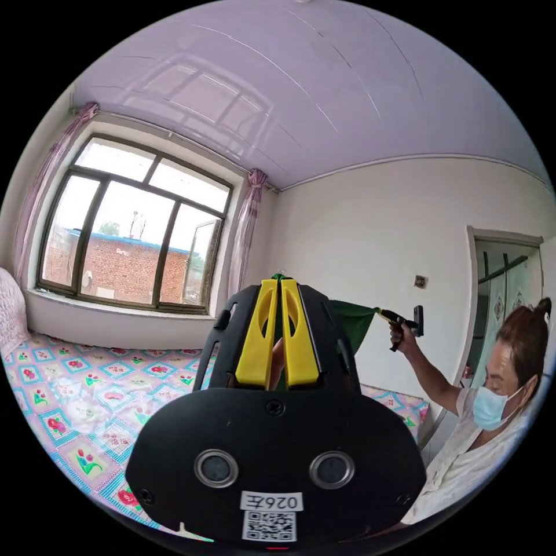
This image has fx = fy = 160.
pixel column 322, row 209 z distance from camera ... 1.96 m
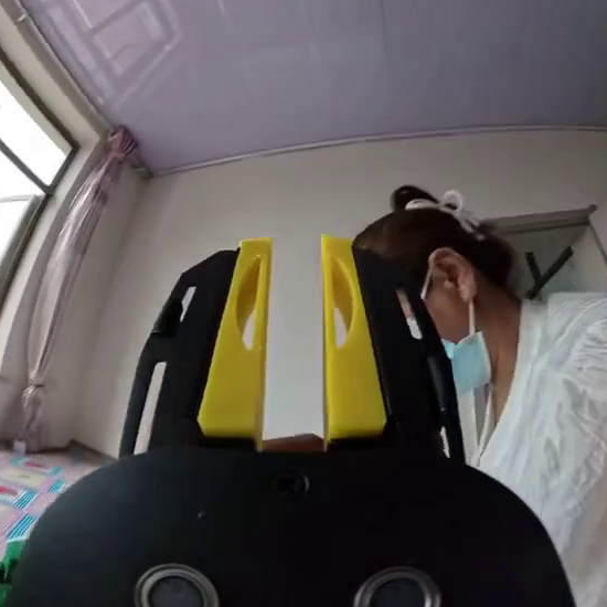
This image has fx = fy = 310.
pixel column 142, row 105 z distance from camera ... 1.85 m
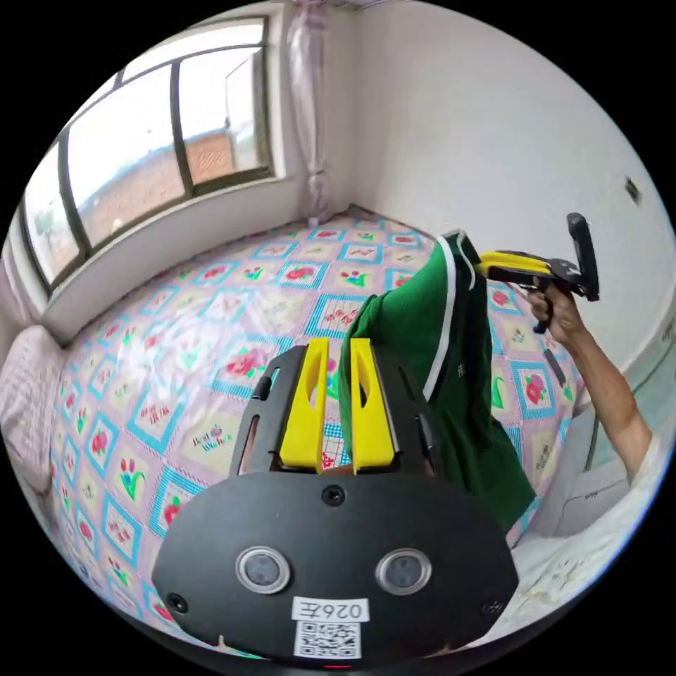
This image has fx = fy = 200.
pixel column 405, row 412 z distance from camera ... 0.08 m
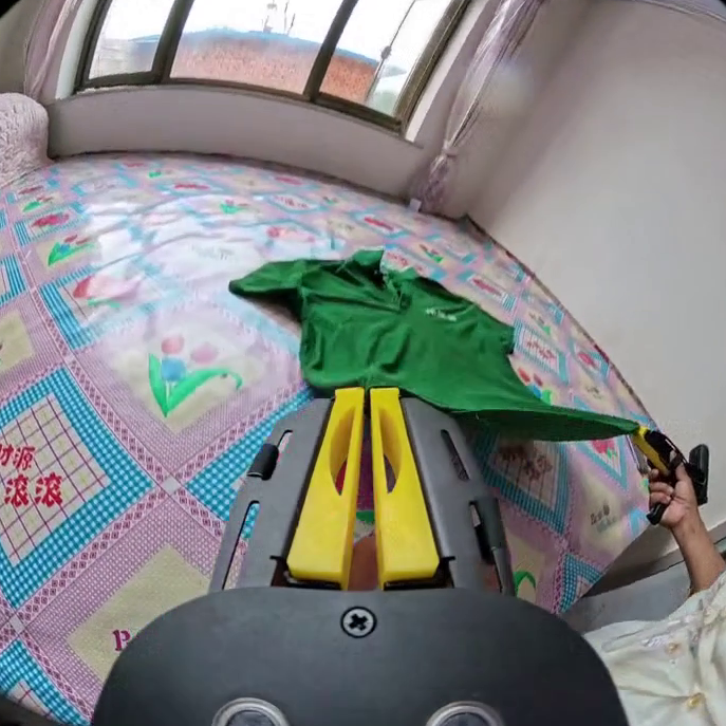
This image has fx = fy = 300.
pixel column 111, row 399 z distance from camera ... 0.34 m
